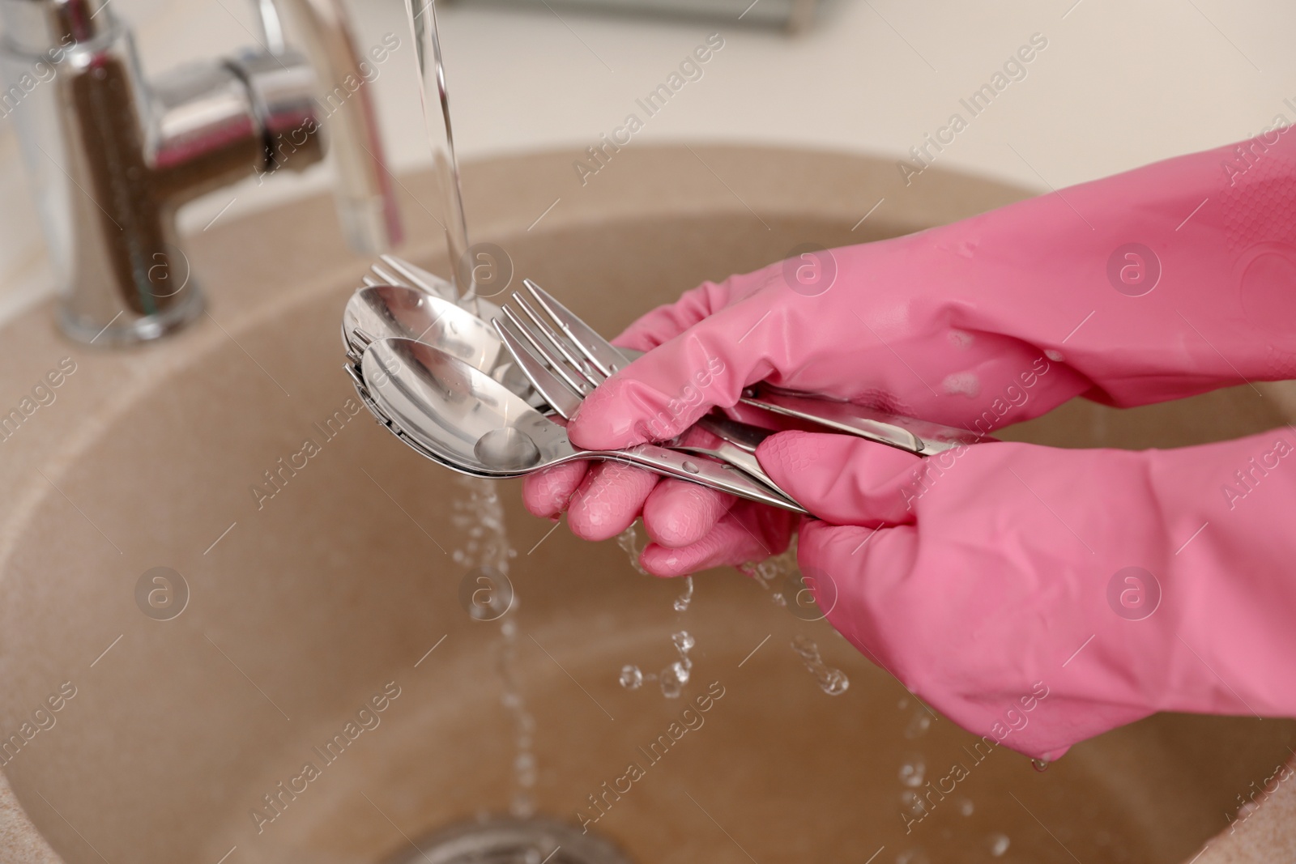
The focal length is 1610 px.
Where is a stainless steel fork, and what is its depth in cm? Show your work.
Location: (586, 375)
Opposite edges: (496, 328), (801, 509)
Span in the image = sqrt((801 - 496)^2 + (509 - 328)^2) = 355 px
True span: about 13.2 cm
Depth = focal length * true span / span in the image = 1610 * 13.2 / 355 = 59.9 cm
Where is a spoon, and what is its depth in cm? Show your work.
Location: (505, 423)
Opposite edges: (364, 381), (803, 509)
Span in the image = sqrt((803 - 364)^2 + (509 - 381)^2) = 457 px
True span: about 16.5 cm
Depth = focal length * true span / span in the image = 1610 * 16.5 / 457 = 58.1 cm
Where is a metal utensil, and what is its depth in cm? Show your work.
Location: (775, 397)
Opposite edges: (526, 287), (989, 440)
Span in the image = sqrt((989 - 526)^2 + (440 - 287)^2) = 488 px
True span: about 18.5 cm
Depth = focal length * true span / span in the image = 1610 * 18.5 / 488 = 61.0 cm
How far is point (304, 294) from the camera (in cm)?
73.4
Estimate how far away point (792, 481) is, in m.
0.568
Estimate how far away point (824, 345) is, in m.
0.605
